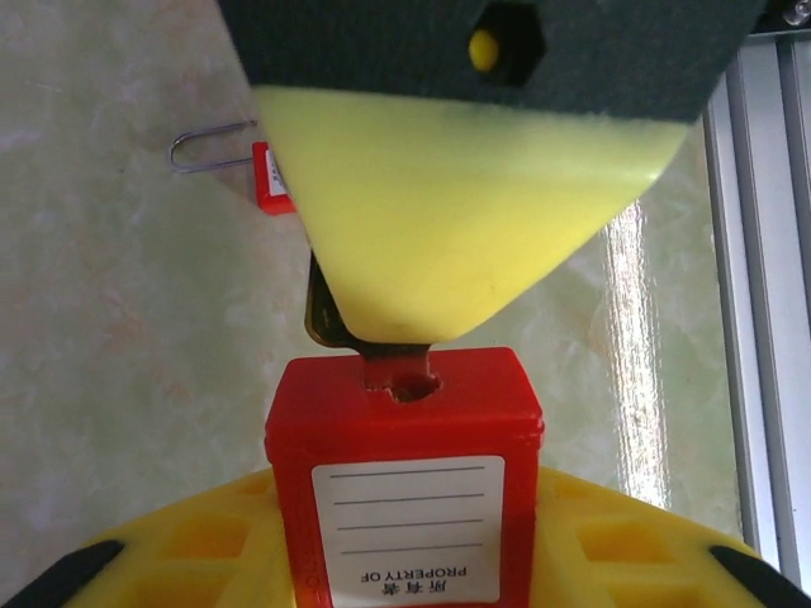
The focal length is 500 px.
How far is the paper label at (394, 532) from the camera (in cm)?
7.3
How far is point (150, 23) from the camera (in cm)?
31.3
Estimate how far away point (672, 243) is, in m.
0.28
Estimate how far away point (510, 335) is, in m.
0.28
